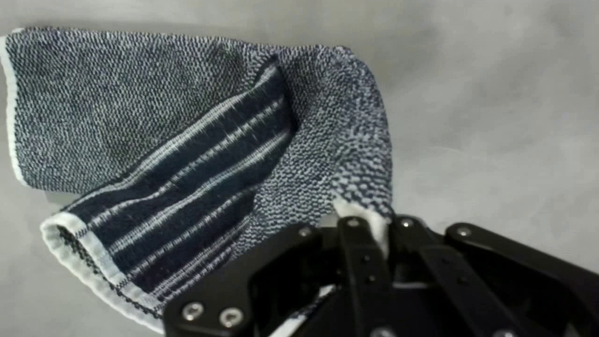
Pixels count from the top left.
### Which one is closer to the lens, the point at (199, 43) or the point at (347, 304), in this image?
It's the point at (347, 304).

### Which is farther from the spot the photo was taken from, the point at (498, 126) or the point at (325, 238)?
Looks like the point at (498, 126).

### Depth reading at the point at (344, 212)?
The point at (344, 212) sits about 14.2 cm away.

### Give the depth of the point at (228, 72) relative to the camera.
I'd estimate 26.0 cm.

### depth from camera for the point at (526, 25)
Somewhere near 26.7 cm.

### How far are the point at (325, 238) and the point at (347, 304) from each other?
roughly 4.3 cm

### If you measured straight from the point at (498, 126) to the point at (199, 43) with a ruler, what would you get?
That's roughly 24.8 cm.

